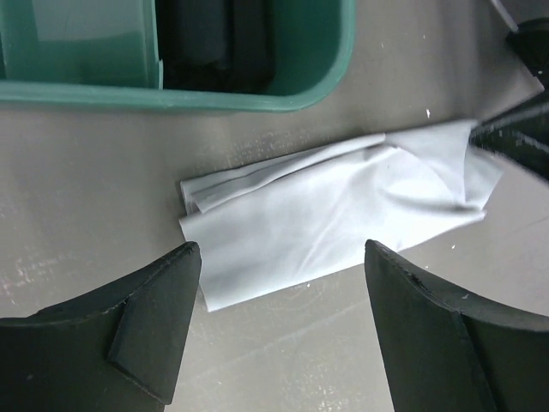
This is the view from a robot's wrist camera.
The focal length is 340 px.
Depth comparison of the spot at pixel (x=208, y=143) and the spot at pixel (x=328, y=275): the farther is the spot at pixel (x=328, y=275).
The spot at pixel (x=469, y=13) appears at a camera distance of 24.2 centimeters.
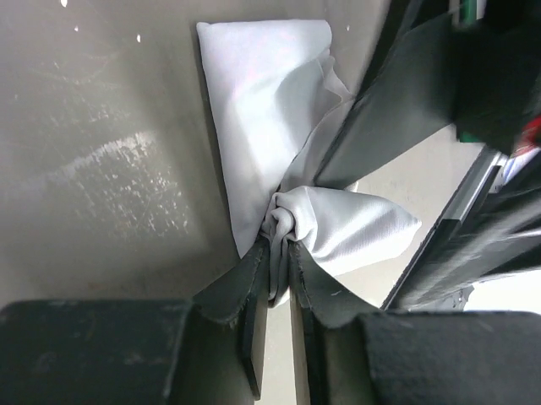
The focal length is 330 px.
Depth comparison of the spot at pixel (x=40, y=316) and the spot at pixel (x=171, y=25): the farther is the spot at pixel (x=171, y=25).
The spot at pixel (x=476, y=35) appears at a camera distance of 13.4 centimeters.
